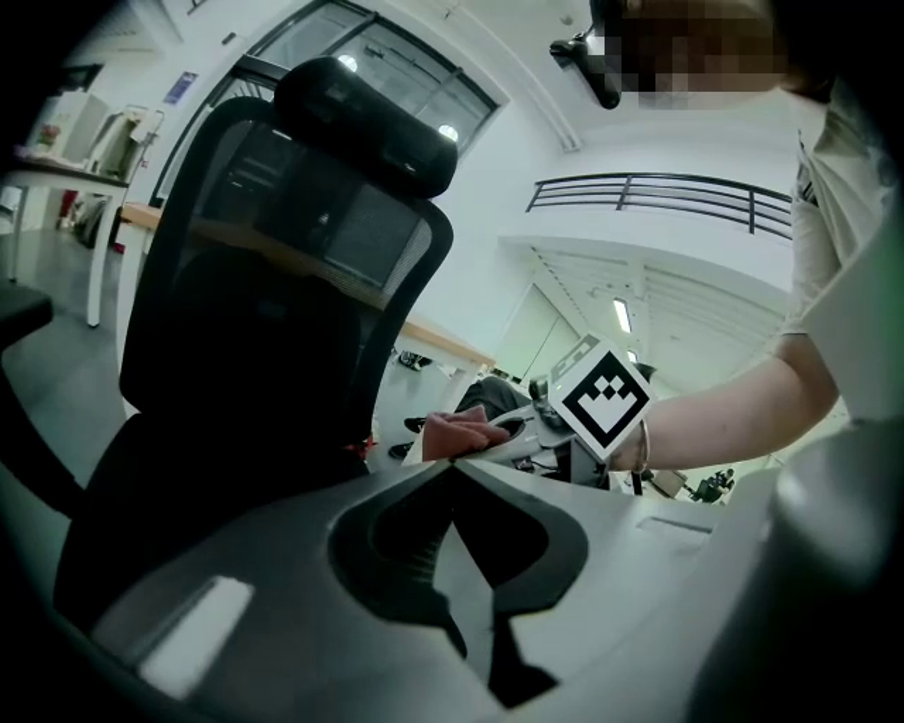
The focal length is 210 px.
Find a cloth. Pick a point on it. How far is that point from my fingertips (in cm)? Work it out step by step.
Where the fingertips would meet: at (466, 457), depth ≈ 11.0 cm
Cloth: at (456, 432), depth ≈ 19.4 cm
Ahead = object depth - fingertip depth = 19.4 - 11.0 = 8.4 cm
Right of the fingertips ≈ -0.3 cm
Down from the fingertips ≈ 1.6 cm
Total distance = √(ahead² + right² + down²) = √(8.4² + (-0.3)² + 1.6²) = 8.6 cm
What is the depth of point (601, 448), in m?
0.13
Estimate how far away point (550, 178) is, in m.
2.82
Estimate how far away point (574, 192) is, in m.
2.38
